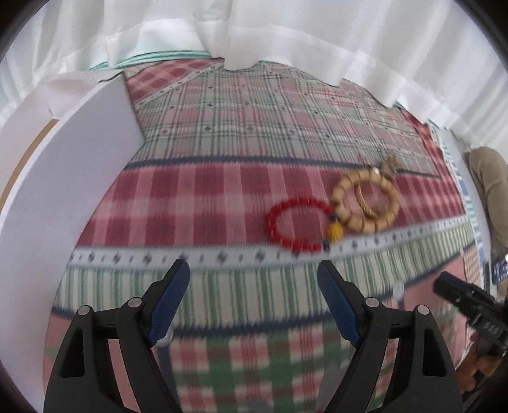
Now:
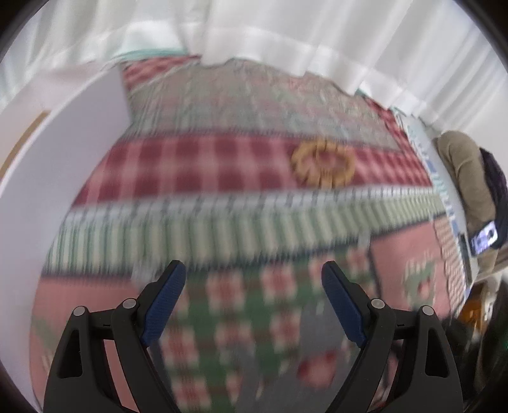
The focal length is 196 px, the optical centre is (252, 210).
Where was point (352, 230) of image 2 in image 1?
[389, 279]
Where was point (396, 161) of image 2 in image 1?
[434, 189]
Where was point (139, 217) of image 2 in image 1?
[153, 263]
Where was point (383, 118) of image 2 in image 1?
[420, 133]
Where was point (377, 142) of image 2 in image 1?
[417, 166]
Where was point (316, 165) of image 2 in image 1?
[358, 201]
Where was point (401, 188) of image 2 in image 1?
[438, 222]
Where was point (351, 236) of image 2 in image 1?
[387, 286]
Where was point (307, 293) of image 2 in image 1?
[334, 351]
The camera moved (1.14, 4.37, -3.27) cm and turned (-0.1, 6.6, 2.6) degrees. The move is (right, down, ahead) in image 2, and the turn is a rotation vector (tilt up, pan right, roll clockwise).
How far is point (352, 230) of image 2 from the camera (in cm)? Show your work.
Match in image 1: (389, 279)
Lens distortion: too large to triangulate
Depth ≈ 21.5 cm
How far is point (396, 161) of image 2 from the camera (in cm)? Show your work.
Match in image 1: (434, 189)
Lens distortion: too large to triangulate
Depth ≈ 32.0 cm
